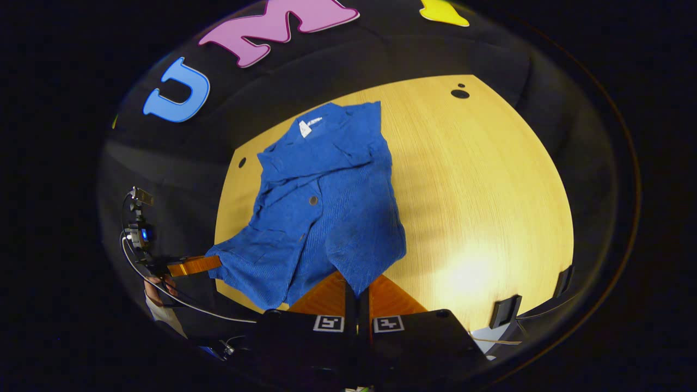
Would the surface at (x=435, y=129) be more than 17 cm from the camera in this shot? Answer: yes
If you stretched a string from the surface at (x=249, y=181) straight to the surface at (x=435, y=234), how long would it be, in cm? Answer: Between the surface at (x=249, y=181) and the surface at (x=435, y=234), the distance is 61.3 cm.
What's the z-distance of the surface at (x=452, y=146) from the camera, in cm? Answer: Relative to the camera, the surface at (x=452, y=146) sits at a depth of 30.2 cm.
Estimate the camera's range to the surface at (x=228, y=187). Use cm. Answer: The depth of the surface at (x=228, y=187) is 63.8 cm.
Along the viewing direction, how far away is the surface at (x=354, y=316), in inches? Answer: The camera is separated from the surface at (x=354, y=316) by 2.9 in.
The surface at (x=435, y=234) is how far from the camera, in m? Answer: The camera is separated from the surface at (x=435, y=234) by 0.266 m.
